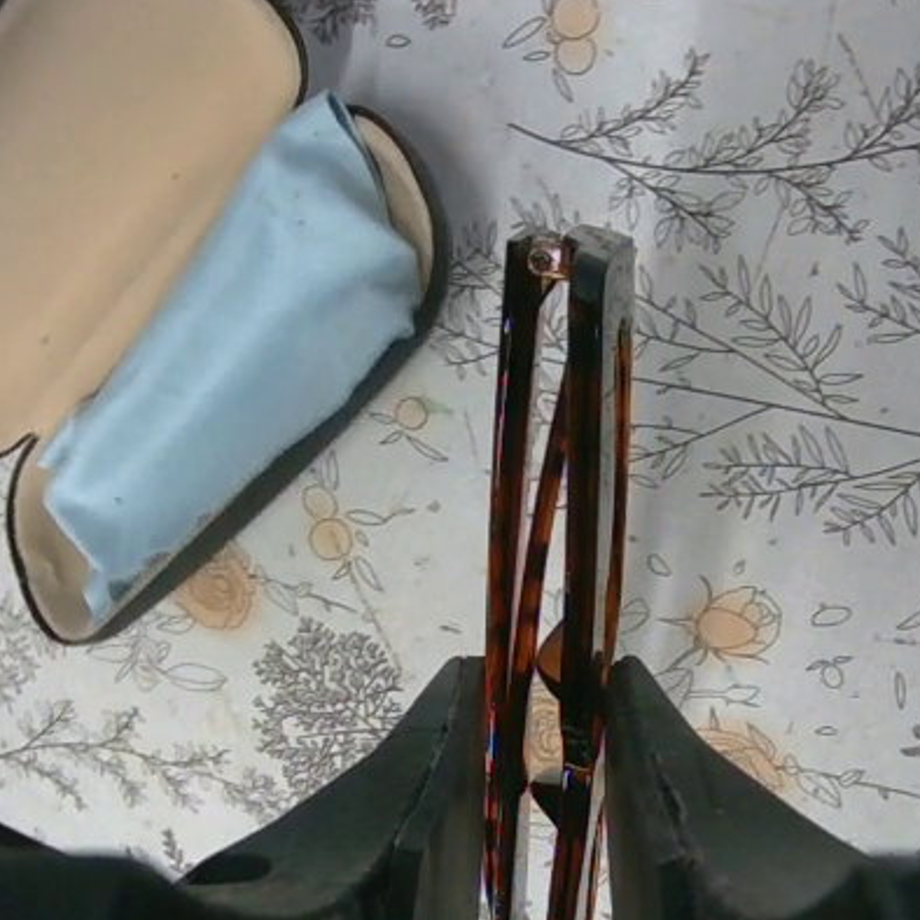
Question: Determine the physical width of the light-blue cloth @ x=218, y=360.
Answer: 43 mm

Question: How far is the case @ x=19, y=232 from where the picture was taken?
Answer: 236 mm

